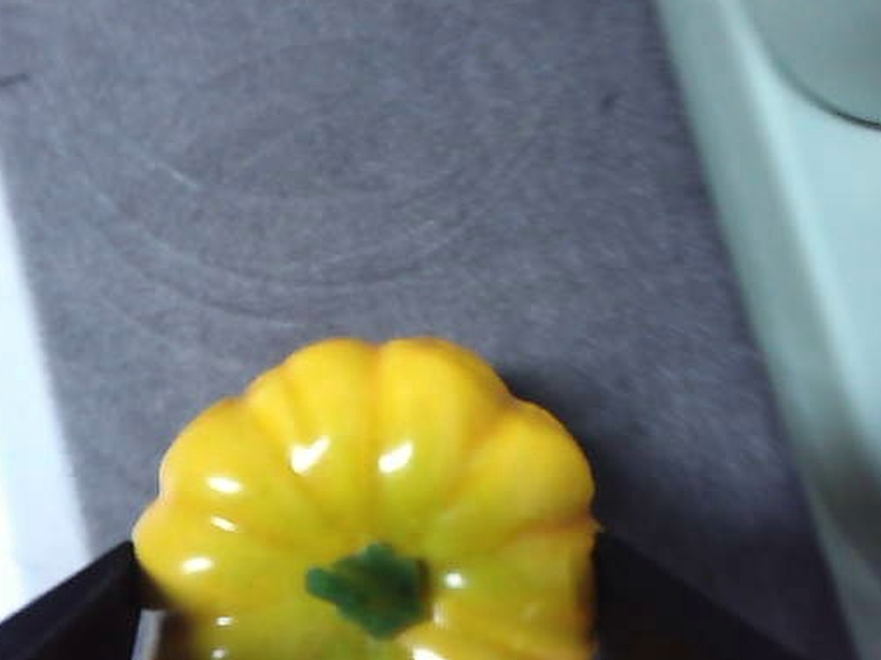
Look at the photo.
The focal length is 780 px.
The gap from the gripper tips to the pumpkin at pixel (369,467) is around 0.023 meters.
